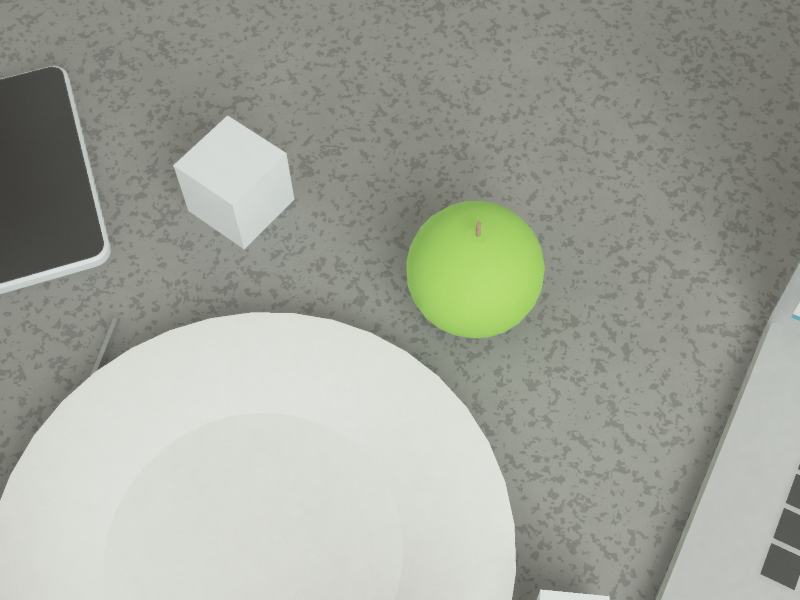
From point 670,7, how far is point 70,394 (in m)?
0.43

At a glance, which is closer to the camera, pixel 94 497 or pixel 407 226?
pixel 94 497

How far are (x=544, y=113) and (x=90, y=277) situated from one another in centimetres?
28.0

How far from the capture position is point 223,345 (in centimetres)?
54.9

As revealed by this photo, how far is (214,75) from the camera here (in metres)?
0.66

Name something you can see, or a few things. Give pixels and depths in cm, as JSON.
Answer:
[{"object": "cube", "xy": [235, 181], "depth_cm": 56.4}]

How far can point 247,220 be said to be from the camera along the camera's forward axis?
57.8 cm

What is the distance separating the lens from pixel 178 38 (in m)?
0.67

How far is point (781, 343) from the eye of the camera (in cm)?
54.6

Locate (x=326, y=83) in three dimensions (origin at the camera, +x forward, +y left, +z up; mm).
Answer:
(652, 45, 132)

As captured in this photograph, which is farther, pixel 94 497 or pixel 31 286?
pixel 31 286

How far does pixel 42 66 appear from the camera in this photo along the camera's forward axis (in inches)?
26.08

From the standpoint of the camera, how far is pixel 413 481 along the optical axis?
51.6 centimetres

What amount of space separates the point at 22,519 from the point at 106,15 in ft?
1.11

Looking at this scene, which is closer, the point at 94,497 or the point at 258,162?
the point at 94,497

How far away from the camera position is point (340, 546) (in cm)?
50.5

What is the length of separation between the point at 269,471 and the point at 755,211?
1.004ft

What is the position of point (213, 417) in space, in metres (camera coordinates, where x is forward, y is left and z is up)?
(0.538, 0.094, -0.059)
